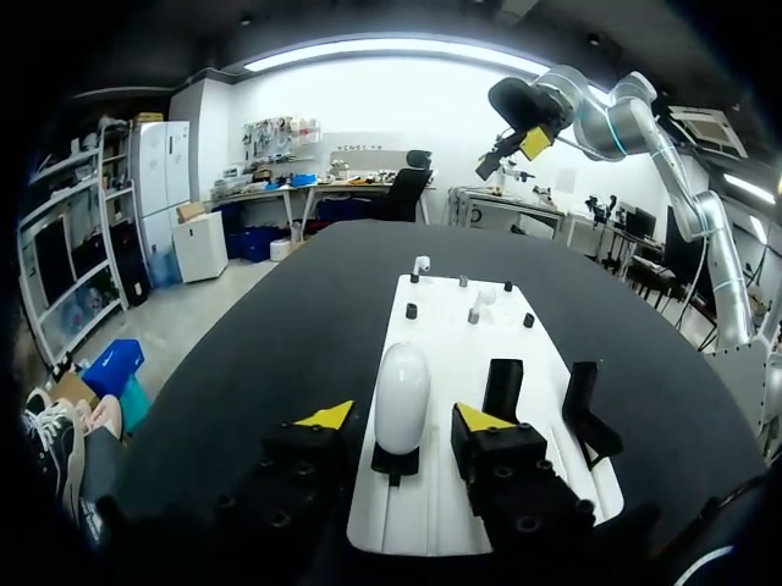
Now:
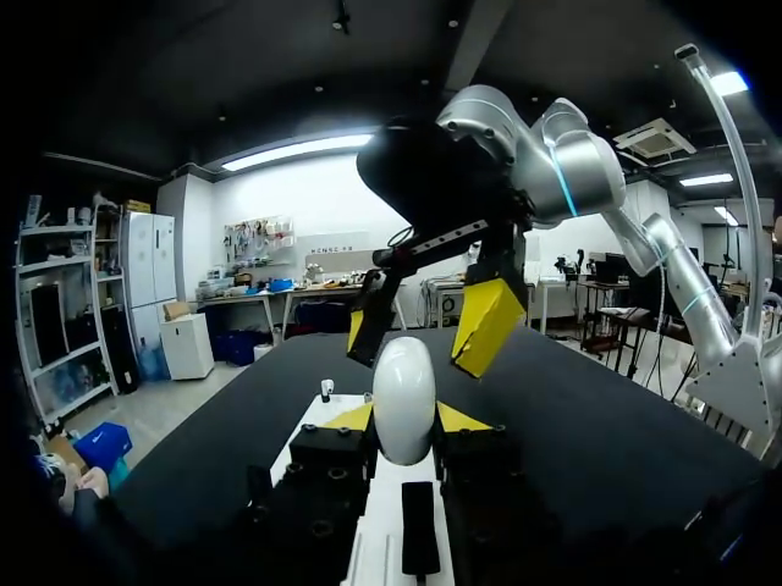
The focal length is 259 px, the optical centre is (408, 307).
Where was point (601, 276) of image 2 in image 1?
[629, 228]
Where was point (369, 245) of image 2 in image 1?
[401, 146]
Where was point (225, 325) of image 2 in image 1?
[241, 222]
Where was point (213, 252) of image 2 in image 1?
[230, 151]
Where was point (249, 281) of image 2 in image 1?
[269, 177]
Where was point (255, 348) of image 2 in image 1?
[272, 244]
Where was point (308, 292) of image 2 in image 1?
[332, 187]
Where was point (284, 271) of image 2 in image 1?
[307, 167]
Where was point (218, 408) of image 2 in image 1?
[272, 292]
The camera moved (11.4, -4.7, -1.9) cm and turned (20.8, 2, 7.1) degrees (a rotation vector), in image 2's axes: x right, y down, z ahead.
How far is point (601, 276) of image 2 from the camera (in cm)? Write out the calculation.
Same point in image 1: (629, 228)
Lens distortion: too large to triangulate
Depth by eye ~ 218.1 cm
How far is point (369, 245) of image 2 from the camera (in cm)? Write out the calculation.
Same point in image 1: (401, 146)
Lens distortion: too large to triangulate
Depth by eye ~ 302.3 cm
